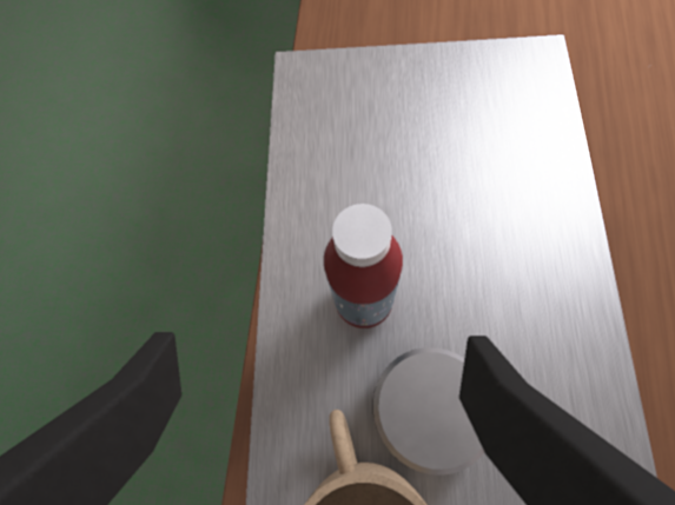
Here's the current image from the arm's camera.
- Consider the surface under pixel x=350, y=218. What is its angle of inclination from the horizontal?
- 0 degrees
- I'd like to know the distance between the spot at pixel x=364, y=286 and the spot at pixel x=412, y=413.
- 4.4 inches
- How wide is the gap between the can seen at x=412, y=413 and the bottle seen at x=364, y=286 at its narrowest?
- 1.2 inches
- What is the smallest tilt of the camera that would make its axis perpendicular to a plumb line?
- 70 degrees
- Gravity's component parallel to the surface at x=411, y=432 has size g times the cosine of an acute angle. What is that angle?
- 90 degrees
